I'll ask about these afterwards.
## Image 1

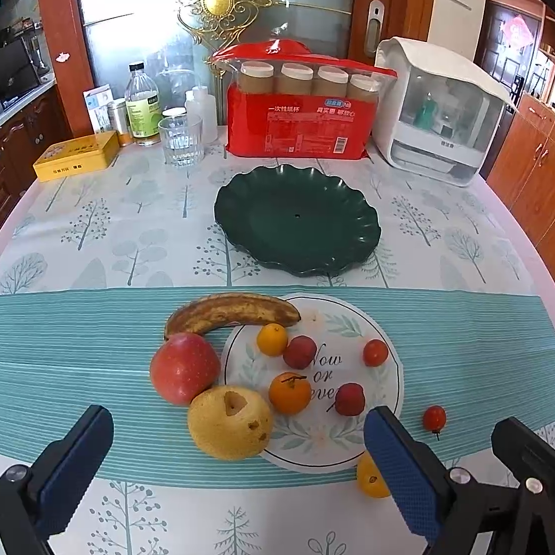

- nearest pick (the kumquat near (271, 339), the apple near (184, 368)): The apple.
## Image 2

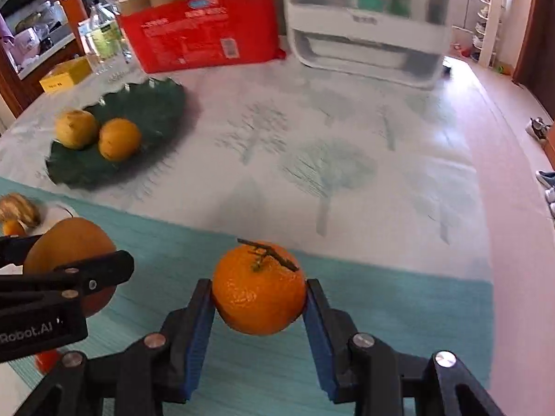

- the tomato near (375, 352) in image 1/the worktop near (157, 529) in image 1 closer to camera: The worktop.
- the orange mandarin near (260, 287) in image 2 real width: 37 millimetres.
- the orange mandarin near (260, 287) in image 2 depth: 101 millimetres.
